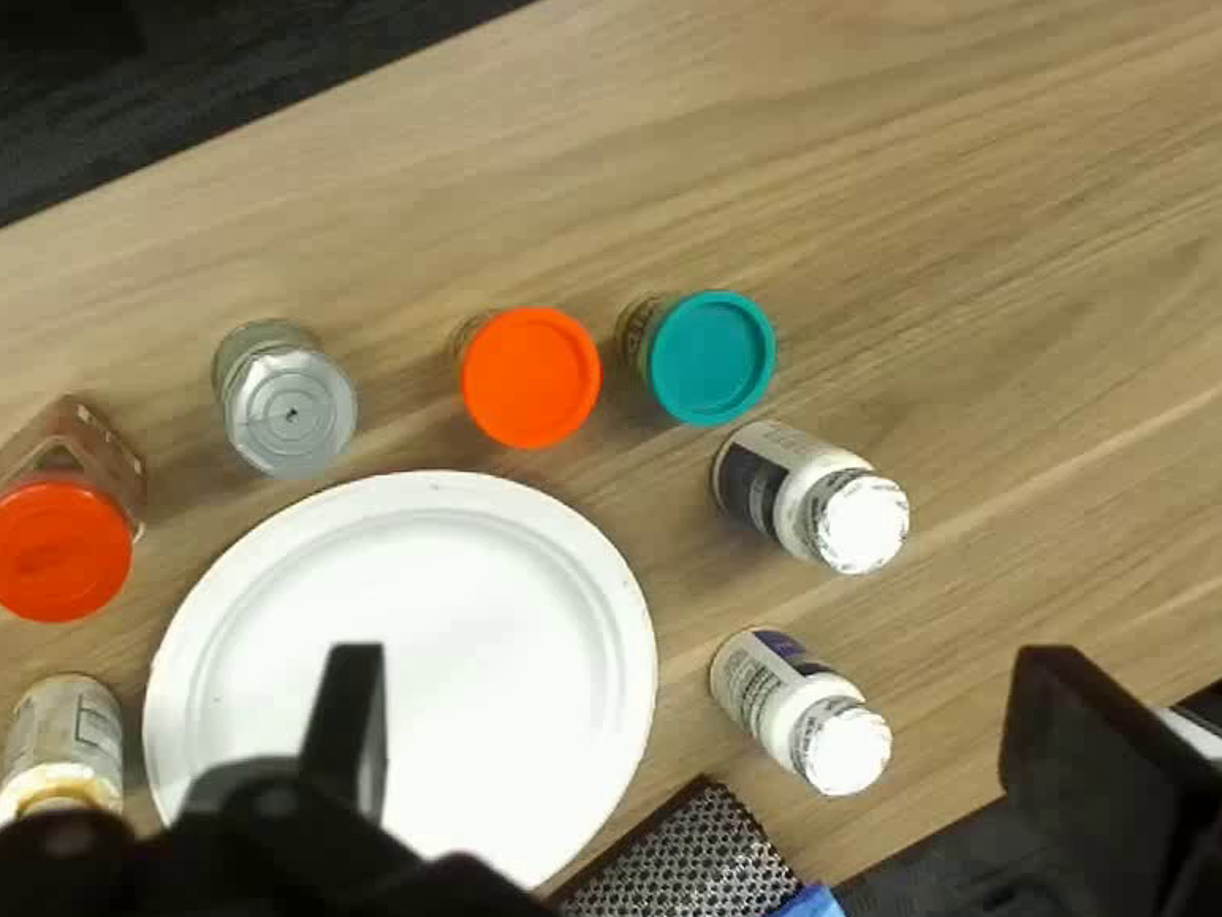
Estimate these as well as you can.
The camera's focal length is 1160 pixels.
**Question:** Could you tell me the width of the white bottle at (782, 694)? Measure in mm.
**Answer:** 44 mm.

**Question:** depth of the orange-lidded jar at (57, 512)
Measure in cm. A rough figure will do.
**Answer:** 34 cm.

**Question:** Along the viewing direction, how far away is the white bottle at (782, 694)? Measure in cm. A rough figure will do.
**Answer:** 49 cm.

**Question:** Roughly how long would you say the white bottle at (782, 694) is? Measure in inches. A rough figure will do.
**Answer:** 4 in.

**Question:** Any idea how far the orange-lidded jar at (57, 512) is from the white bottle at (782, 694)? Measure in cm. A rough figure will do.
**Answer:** 30 cm.

